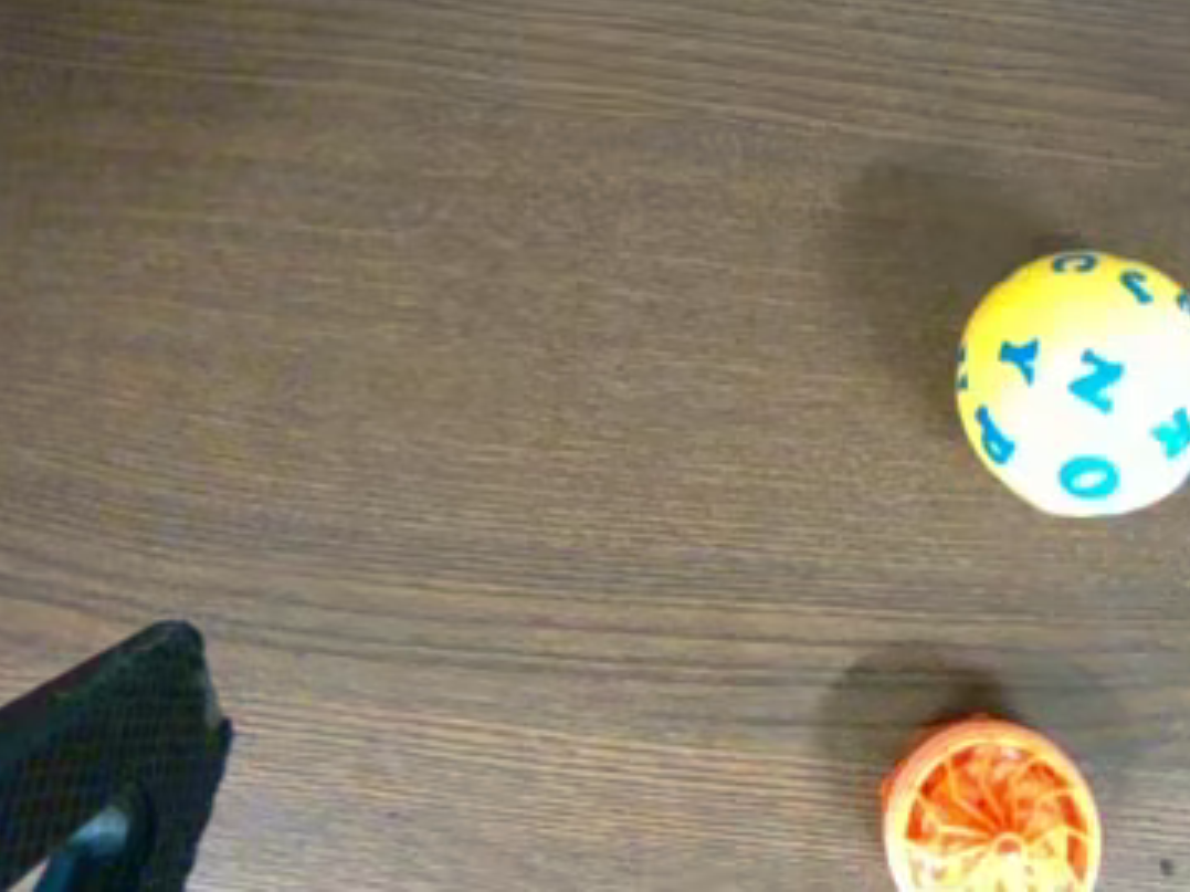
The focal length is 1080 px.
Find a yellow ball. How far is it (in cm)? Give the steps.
Location: (1092, 389)
Edges: (1074, 255), (1106, 511)
Size in pixels = √((1106 - 1074)² + (511 - 255)²) = 258 px
Real size ≈ 6.2 cm
Depth = focal length · real size / size in pixels = 1080 · 6.2 / 258 = 26.0 cm
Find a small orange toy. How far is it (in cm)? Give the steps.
Location: (989, 810)
Edges: (886, 804), (1092, 804)
Size in pixels = 1092 - 886 = 206 px
Real size ≈ 5.0 cm
Depth = focal length · real size / size in pixels = 1080 · 5.0 / 206 = 26.2 cm
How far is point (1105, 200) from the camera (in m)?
0.323
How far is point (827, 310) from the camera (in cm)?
31.4
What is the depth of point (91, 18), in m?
0.335
